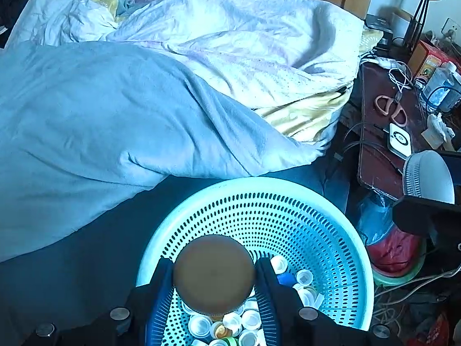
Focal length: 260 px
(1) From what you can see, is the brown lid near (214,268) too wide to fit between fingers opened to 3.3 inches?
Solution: no
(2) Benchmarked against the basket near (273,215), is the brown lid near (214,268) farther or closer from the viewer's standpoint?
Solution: closer
